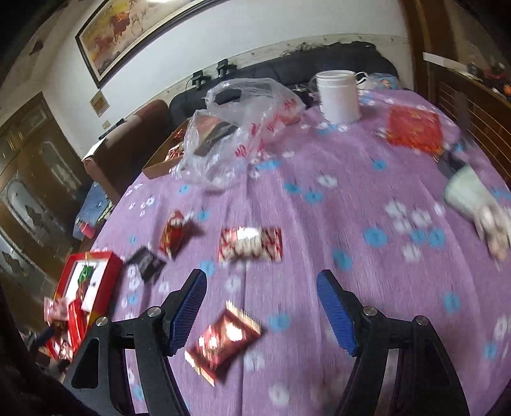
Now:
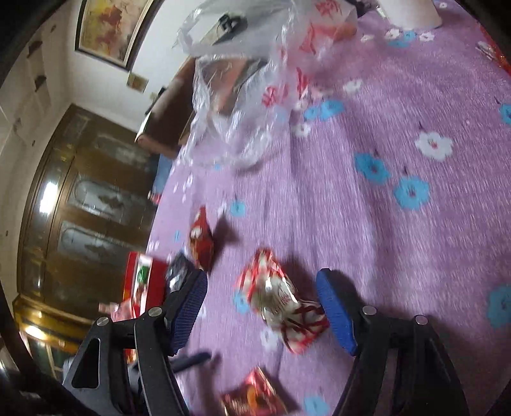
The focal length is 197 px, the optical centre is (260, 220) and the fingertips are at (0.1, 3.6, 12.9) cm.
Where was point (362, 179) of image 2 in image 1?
[287, 194]
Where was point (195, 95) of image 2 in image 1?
[187, 134]
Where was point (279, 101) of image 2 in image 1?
[246, 155]
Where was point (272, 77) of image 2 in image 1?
[242, 140]
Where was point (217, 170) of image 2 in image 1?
[184, 193]
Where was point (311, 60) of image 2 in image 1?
[269, 135]
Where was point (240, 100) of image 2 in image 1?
[215, 149]
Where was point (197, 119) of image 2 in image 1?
[186, 152]
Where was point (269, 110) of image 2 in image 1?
[237, 158]
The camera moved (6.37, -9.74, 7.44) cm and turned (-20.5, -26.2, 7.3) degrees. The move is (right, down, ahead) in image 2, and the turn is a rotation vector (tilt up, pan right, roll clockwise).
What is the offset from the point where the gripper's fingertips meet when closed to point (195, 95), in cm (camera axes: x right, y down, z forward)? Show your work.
Same point in image 1: (187, 134)
Lens distortion: large, but it has little effect on this depth
With the camera's turn undone = (187, 134) rotated by (20.5, 26.2, -7.3) degrees = (258, 49)
Shift in x = 258 - 195 = 63 px
Pixels from centre = 258 - 260 = -2 px
Depth = (focal length * move right - pixels from centre * move ahead) / shift = (197 * 6.37 - (-2) * 7.44) / 63 = (1254.89 - (-14.88)) / 63 = 1269.77 / 63 = 20.2 cm
Right of the camera: about -8.2 cm
Down from the camera: about -15.8 cm
From the fingertips = (right, down, depth) - fingertips = (-8.2, -15.8, 20.2) - (0.1, 3.6, 12.9) = (-8.3, -19.4, 7.3) cm
Would the fingertips close on that exact spot? no
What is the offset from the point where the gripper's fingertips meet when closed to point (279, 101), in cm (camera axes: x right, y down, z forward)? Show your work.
Same point in image 1: (246, 155)
Lens distortion: too large to triangulate
Depth: about 16.2 cm
Right of the camera: about 1.8 cm
Down from the camera: about -11.2 cm
From the fingertips = (right, down, depth) - fingertips = (1.8, -11.2, 16.2) - (0.1, 3.6, 12.9) = (1.7, -14.8, 3.3) cm
Would the fingertips close on that exact spot? no
